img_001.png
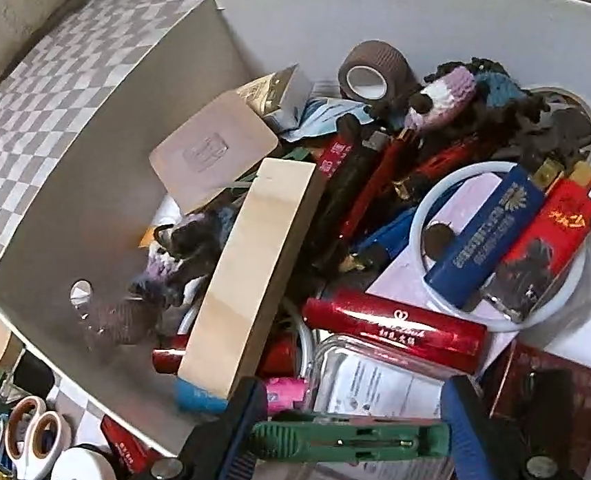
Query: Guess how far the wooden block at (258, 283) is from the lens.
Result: 7.8 inches
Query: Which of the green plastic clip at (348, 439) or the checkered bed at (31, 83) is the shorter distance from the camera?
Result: the green plastic clip
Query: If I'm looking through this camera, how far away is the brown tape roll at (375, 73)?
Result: 10.3 inches
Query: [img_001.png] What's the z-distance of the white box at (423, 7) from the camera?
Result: 8.7 inches
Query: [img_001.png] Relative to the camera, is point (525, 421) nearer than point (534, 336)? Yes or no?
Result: yes
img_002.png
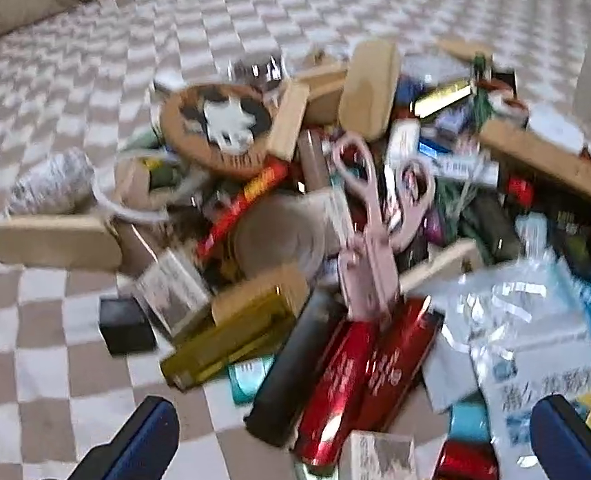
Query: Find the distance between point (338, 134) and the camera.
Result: 12.3 inches
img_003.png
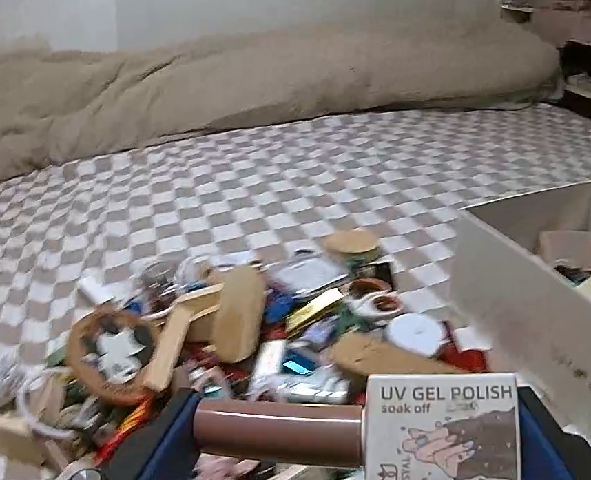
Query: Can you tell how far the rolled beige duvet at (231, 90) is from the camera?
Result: 38.5 inches
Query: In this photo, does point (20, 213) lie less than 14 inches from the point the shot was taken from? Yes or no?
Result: no
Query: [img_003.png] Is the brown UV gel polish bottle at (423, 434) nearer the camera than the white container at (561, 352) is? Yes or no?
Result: yes
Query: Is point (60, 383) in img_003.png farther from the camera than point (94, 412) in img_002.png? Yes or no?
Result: yes
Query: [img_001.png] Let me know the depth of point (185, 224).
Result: 8.8 inches
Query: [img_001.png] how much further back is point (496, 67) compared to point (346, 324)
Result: 1.3 inches
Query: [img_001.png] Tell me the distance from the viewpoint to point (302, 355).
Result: 7.9 inches
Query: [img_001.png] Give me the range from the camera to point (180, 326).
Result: 8.8 inches
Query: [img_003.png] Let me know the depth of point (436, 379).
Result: 3.8 inches
